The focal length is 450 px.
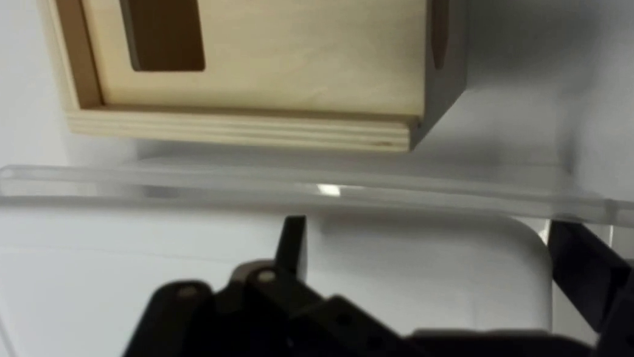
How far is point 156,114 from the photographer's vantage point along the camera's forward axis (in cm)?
16.7

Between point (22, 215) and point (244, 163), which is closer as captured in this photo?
point (22, 215)

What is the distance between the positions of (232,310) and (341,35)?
86 mm

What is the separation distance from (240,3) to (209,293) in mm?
94

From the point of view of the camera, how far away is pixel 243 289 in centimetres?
11.4

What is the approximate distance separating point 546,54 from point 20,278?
0.287m

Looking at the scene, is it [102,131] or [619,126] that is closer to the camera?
[102,131]

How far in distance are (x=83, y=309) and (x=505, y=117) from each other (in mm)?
239

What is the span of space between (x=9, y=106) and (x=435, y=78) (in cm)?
41.7

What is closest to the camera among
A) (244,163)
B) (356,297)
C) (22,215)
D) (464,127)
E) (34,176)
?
(356,297)

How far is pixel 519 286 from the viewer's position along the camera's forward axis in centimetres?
14.9

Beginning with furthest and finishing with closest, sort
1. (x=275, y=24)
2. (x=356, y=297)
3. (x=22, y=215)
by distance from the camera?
(x=22, y=215) > (x=356, y=297) > (x=275, y=24)

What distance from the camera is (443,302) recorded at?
0.528 feet

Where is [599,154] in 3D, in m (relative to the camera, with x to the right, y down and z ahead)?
(0.149, -0.013, 0.228)

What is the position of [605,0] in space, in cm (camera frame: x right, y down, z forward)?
(13.8, -8.5, 20.7)

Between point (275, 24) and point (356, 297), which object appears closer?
point (275, 24)

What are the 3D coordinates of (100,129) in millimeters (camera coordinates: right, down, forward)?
(-84, -19, 178)

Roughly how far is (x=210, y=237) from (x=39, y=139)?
0.318 meters

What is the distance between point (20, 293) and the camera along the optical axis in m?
0.233

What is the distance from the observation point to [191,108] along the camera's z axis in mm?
167

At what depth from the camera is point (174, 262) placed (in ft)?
0.628

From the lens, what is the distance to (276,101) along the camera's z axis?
15.4 centimetres

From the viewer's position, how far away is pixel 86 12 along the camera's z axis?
17.5cm
